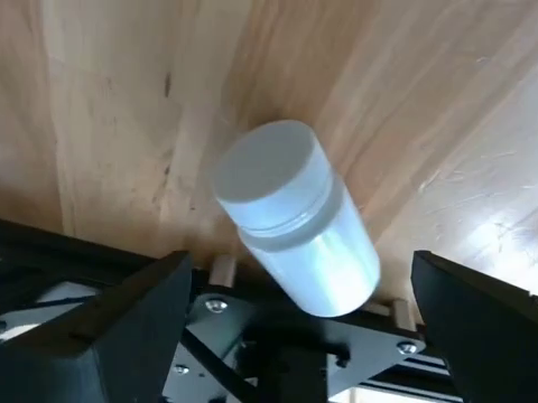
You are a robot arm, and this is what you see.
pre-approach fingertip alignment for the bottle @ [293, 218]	Left by 0.5 cm, up by 1.3 cm
